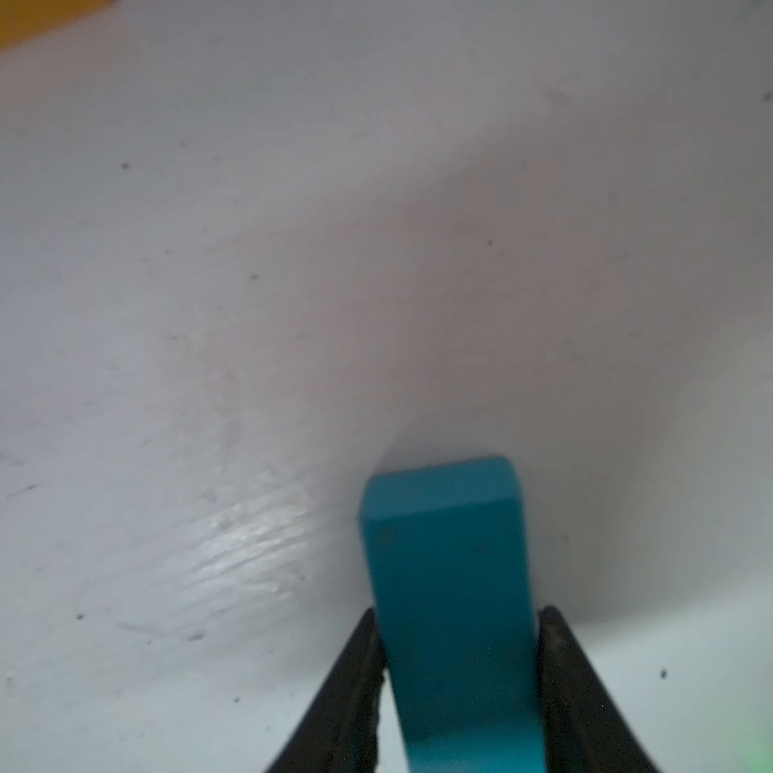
The blue block at (x=450, y=569) is located 2.5cm from the end effector's fingertips.
